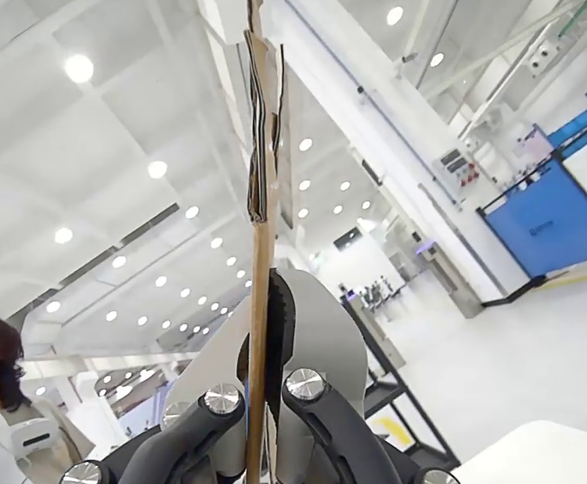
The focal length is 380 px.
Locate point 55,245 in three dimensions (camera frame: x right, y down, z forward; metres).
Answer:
(-2.933, 0.048, 4.411)

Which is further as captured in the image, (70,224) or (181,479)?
(70,224)

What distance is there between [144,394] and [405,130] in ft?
16.599

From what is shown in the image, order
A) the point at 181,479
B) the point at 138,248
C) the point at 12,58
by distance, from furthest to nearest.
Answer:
1. the point at 138,248
2. the point at 12,58
3. the point at 181,479

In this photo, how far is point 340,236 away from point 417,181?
1.949m

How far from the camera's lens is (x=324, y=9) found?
141.84 inches

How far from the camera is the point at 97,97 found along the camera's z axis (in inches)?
141.11

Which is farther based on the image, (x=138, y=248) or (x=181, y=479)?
(x=138, y=248)

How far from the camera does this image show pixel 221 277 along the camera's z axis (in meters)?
6.079

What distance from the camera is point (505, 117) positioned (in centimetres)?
552.8

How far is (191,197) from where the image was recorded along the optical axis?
17.357 ft

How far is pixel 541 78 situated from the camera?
5.173 metres

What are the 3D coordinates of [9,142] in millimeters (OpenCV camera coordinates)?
(-2588, -899, 3319)

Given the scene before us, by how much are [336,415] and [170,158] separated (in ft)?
16.277

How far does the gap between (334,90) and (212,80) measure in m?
1.440

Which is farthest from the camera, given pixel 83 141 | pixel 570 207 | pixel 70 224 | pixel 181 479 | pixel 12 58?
pixel 70 224

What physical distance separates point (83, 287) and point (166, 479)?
588.4cm

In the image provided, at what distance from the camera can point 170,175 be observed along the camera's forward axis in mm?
4827

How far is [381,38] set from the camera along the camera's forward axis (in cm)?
506.0

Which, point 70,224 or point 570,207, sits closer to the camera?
point 570,207

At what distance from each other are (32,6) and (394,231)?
14.515 feet

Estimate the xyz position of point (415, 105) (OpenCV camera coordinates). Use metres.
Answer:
(1.154, -1.337, 3.886)

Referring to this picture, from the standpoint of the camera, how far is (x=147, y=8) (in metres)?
3.369
